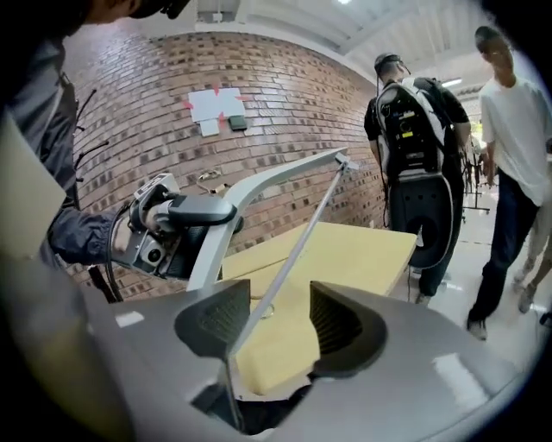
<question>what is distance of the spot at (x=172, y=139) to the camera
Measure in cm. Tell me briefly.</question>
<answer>The spot at (x=172, y=139) sits 48.7 cm from the camera.</answer>
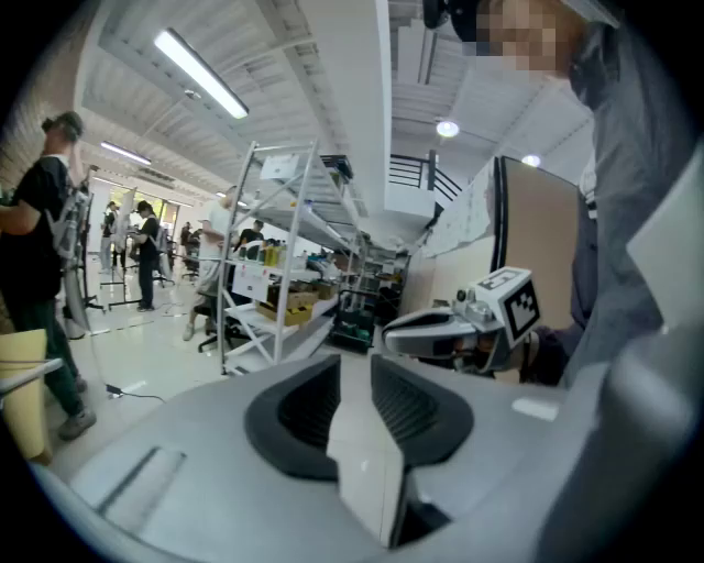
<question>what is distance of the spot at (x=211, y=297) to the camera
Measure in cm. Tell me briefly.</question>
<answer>The spot at (x=211, y=297) sits 126.6 cm from the camera.</answer>
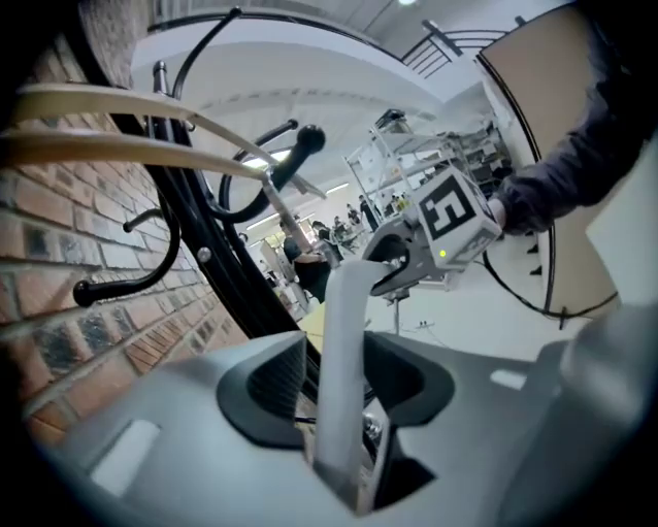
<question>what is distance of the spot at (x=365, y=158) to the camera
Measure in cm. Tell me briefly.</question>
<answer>The spot at (x=365, y=158) sits 151.7 cm from the camera.</answer>
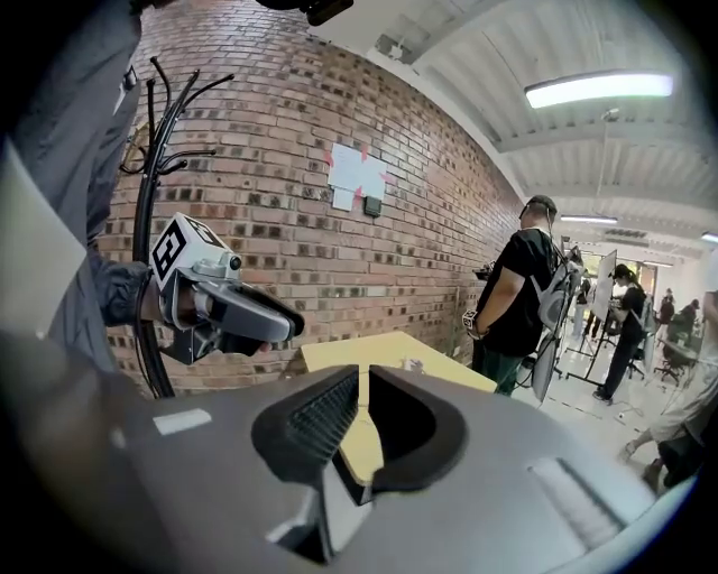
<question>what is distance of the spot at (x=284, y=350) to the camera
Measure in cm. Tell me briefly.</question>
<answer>The spot at (x=284, y=350) sits 70.5 cm from the camera.</answer>
